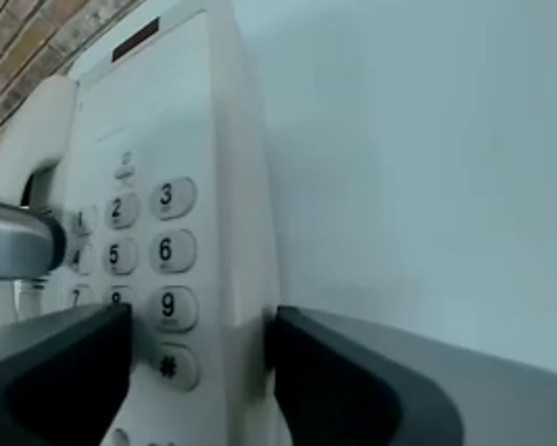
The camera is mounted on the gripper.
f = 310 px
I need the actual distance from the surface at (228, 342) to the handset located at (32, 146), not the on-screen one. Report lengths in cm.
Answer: 12.2 cm.
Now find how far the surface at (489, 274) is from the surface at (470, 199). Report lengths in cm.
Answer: 3.5 cm.
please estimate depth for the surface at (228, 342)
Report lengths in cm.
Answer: 9.6 cm.
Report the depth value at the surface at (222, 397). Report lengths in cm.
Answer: 9.5 cm.
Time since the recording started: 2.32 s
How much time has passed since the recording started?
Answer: 2.32 seconds have passed since the recording started.
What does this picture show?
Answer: It shows a white push-button telephone on a plain pale surface, with dark gripper fingers near it and some brickwork in the top left corner.
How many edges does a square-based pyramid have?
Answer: A square-based pyramid has eight edges.
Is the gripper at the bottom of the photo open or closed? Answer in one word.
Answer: Open
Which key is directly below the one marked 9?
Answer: The # key
